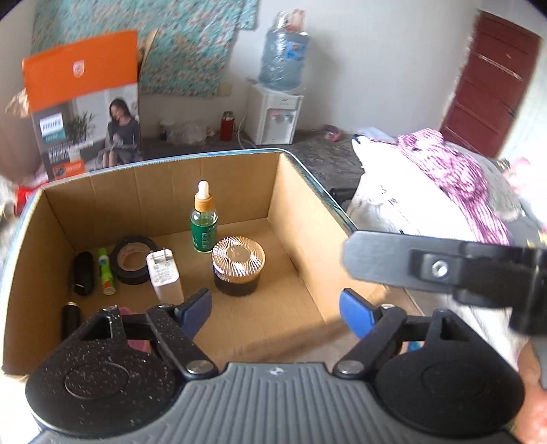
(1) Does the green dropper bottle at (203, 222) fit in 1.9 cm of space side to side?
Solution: nope
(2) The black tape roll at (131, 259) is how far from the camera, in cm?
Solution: 28.2 cm
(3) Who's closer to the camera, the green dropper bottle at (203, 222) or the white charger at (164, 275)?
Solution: the white charger
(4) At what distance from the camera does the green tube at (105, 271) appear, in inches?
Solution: 10.1 in
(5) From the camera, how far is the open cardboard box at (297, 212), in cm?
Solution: 30.2 cm
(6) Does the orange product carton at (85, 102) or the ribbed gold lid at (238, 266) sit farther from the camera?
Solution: the orange product carton
